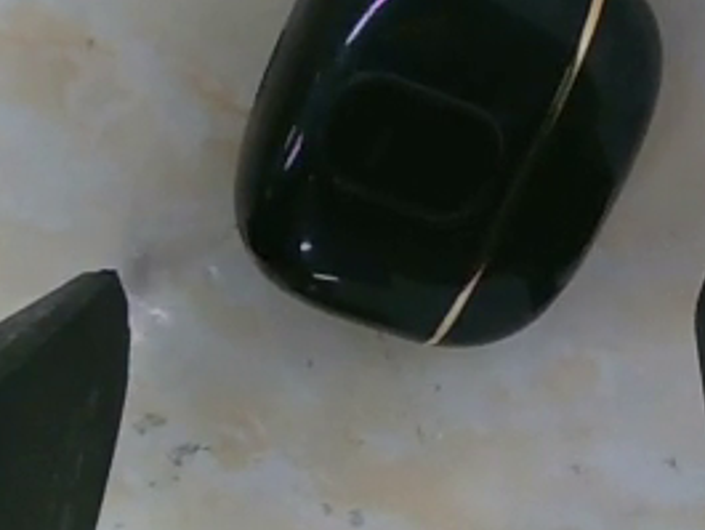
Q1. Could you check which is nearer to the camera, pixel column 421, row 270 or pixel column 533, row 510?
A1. Pixel column 421, row 270.

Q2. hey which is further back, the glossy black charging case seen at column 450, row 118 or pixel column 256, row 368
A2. Pixel column 256, row 368.

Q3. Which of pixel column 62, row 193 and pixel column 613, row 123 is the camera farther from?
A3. Pixel column 62, row 193.

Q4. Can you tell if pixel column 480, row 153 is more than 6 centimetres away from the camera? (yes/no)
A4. Yes.

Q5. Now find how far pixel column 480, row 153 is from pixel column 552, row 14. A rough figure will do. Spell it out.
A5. Two centimetres.

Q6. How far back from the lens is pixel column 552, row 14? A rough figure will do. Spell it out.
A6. Twelve centimetres.

